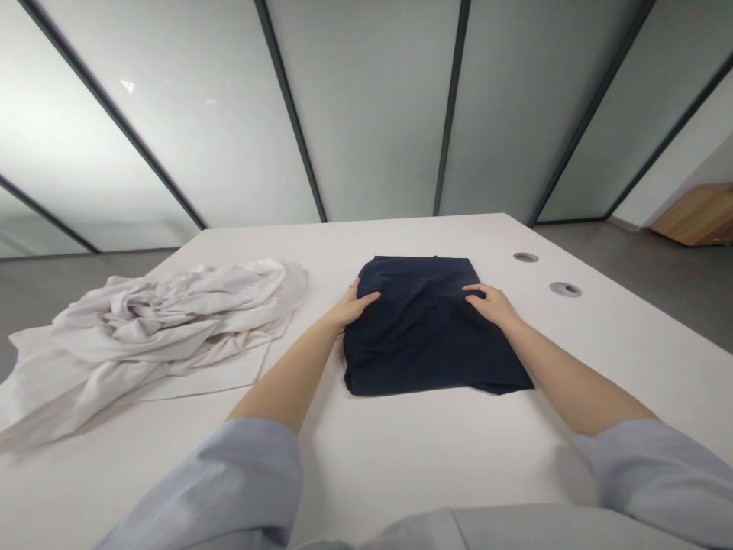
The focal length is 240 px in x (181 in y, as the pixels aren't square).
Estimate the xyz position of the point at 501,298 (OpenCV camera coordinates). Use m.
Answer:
(0.256, 0.059, 0.425)

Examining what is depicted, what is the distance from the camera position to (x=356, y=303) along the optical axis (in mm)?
445

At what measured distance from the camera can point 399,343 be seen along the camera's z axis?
419 millimetres

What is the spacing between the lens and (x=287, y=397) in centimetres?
32.1

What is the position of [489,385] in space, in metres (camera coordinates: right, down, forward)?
(0.189, 0.225, 0.345)

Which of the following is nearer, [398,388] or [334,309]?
[398,388]

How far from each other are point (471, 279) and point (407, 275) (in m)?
0.154

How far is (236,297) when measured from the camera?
482 millimetres

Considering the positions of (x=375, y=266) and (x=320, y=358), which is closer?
(x=320, y=358)

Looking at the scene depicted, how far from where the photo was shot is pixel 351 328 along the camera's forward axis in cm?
45.1

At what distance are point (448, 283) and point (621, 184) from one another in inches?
113.87

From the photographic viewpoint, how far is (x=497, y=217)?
93.7cm

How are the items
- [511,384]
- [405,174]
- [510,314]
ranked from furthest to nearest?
1. [405,174]
2. [510,314]
3. [511,384]

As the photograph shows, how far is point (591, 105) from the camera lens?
144.9cm

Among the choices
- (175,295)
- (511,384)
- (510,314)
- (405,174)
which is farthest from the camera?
(405,174)

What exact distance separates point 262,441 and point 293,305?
32.0cm

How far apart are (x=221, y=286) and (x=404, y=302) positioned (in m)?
0.356

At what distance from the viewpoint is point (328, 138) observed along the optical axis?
1665mm

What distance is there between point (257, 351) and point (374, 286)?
27.4 centimetres

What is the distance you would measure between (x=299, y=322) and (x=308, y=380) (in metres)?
0.189

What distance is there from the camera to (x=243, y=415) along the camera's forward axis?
0.297m

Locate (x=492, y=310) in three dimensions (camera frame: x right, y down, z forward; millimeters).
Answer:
(233, 87, 415)
